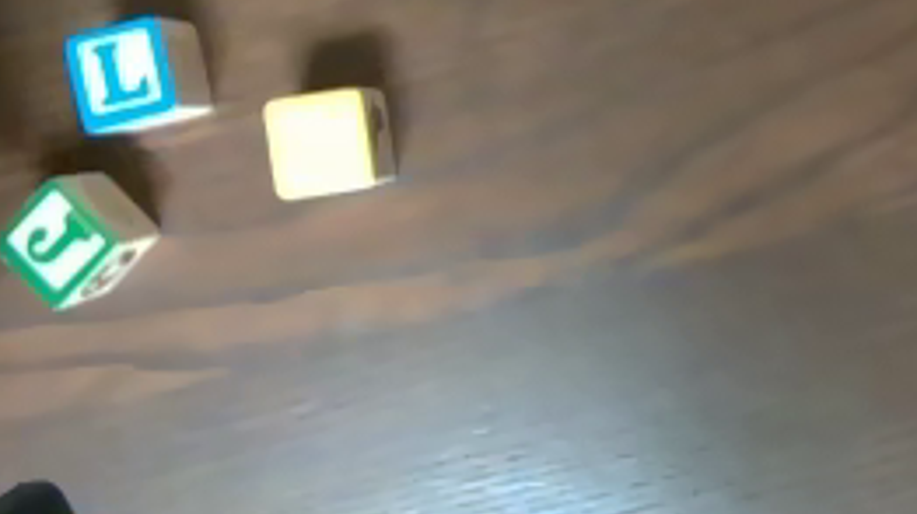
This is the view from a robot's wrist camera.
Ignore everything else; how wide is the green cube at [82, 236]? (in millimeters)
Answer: 38 mm
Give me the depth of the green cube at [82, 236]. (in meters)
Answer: 0.350 m
